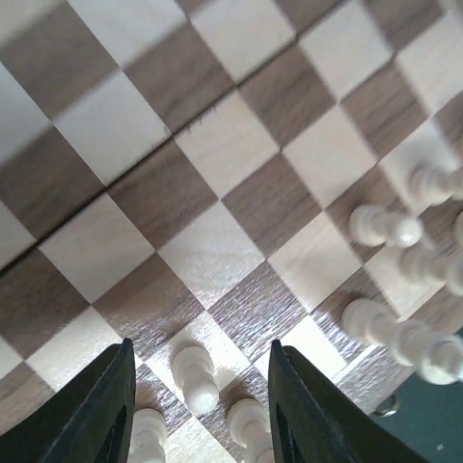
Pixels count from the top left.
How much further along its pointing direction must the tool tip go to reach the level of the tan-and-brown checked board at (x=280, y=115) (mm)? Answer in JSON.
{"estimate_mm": 78}

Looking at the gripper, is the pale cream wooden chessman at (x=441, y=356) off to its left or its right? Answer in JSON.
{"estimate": "right"}

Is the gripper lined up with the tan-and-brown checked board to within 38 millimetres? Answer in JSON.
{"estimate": false}

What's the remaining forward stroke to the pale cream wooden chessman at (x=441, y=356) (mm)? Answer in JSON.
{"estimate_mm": 12}

